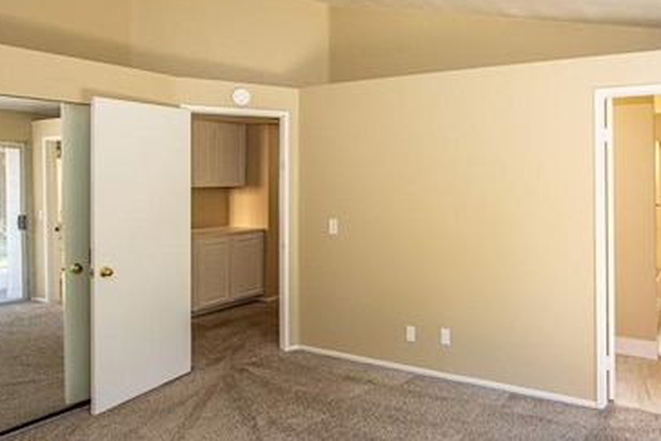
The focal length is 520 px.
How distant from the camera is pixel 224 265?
6.51m

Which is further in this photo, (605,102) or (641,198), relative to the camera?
(641,198)

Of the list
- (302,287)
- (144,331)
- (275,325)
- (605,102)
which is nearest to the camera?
(605,102)

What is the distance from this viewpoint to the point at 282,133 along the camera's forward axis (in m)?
4.76

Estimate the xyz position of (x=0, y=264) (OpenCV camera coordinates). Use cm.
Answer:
(-207, 27, 369)

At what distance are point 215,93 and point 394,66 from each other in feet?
5.66

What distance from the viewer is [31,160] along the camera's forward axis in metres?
3.70

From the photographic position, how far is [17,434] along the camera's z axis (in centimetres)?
355

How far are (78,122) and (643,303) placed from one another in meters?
4.71

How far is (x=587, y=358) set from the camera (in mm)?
3365

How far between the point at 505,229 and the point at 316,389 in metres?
1.84

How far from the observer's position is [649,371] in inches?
156

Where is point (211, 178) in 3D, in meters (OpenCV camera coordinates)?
(-1.40, -0.52, 6.55)

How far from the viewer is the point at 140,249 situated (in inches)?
158

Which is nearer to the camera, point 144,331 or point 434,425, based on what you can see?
point 434,425

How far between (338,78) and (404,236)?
2.06 meters

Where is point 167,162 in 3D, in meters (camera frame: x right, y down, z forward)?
(-1.20, -0.45, 4.14)

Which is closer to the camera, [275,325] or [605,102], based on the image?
[605,102]

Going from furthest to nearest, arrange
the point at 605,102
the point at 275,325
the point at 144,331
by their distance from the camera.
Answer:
the point at 275,325, the point at 144,331, the point at 605,102

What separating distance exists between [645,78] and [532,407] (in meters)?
2.32

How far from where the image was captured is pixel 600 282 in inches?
129

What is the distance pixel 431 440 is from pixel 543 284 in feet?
4.34

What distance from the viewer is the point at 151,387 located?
4.16 m
